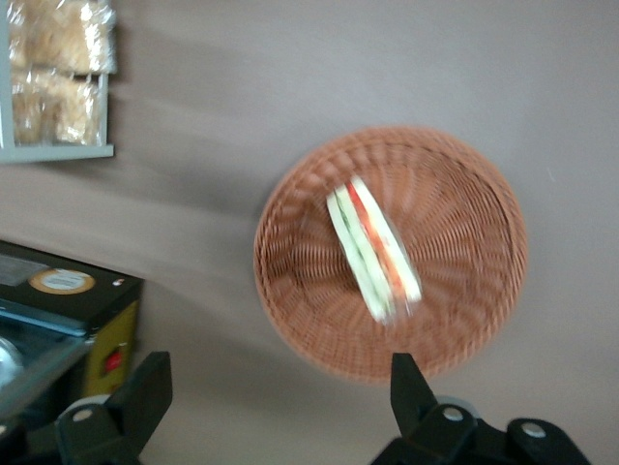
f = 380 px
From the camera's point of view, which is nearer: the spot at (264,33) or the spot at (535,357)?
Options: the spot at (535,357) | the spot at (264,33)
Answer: the spot at (264,33)
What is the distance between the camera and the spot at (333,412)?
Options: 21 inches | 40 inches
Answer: 21 inches
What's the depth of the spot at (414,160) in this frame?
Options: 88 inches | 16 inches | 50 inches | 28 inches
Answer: 16 inches
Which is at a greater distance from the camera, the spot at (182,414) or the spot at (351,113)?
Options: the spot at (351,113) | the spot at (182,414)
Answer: the spot at (182,414)
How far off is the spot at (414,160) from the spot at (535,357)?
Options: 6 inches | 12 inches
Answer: 12 inches
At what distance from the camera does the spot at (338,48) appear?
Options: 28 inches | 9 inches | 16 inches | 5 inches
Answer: 16 inches
